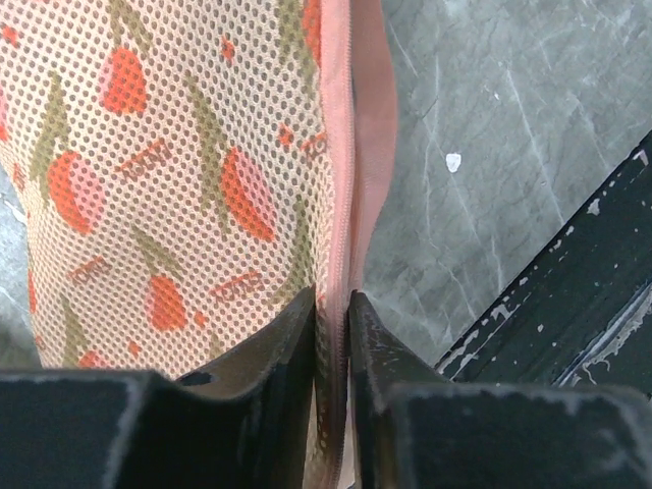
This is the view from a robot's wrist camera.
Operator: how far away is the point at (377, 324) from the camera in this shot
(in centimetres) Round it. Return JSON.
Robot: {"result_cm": 11}
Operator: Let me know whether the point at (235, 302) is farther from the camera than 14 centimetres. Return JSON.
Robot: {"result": true}
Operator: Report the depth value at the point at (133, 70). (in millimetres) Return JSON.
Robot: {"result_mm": 154}
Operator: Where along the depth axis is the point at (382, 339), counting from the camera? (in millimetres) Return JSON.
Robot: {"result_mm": 97}
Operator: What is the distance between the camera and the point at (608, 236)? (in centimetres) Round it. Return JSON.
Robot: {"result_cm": 25}
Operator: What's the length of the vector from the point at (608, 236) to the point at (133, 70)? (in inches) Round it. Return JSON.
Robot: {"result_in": 10}
